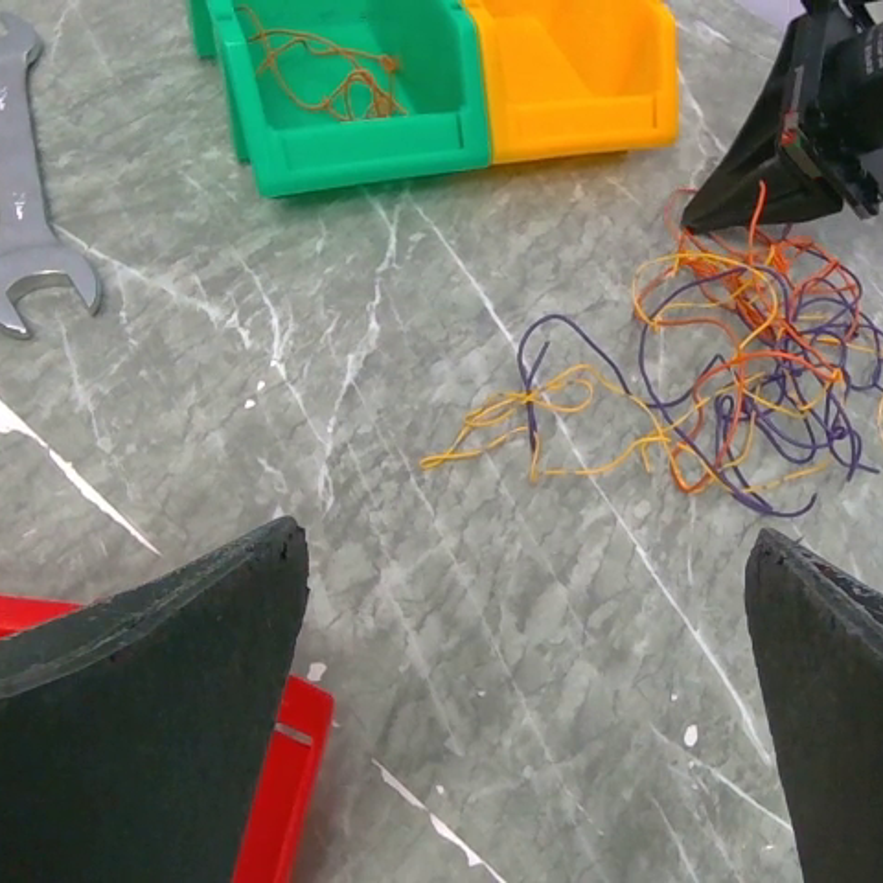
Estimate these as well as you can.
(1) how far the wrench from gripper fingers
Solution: 314 mm
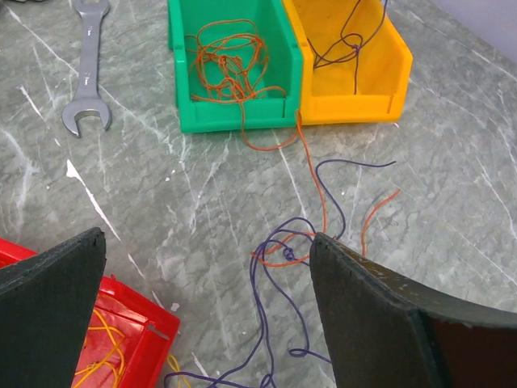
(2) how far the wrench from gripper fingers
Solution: 276 mm
